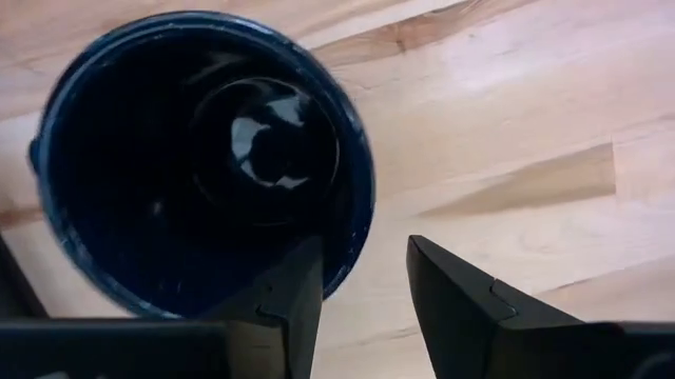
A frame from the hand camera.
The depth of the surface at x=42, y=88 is 7 in.
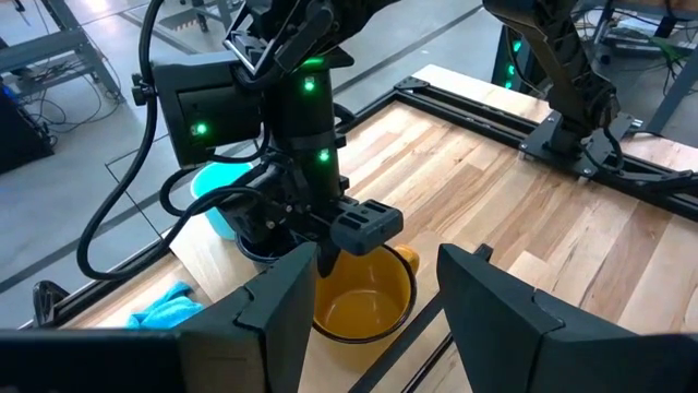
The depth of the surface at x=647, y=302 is 17 in.
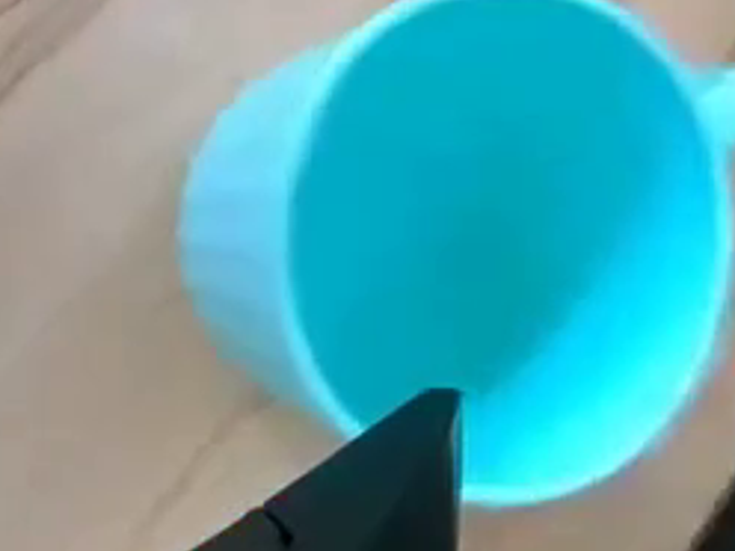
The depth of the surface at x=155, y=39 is 9 in.
